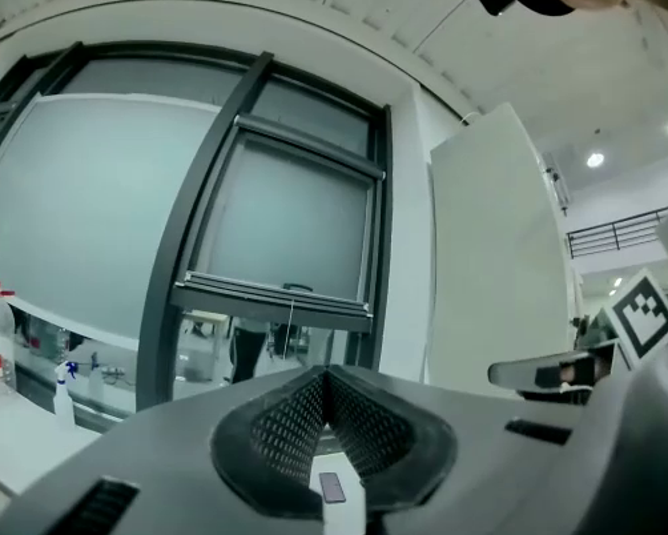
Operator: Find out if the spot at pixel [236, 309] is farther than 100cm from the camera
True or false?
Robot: false
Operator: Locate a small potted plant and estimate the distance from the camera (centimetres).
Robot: can't see any small potted plant
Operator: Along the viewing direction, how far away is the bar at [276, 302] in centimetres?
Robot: 76
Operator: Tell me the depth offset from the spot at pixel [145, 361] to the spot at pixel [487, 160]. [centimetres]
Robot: 8
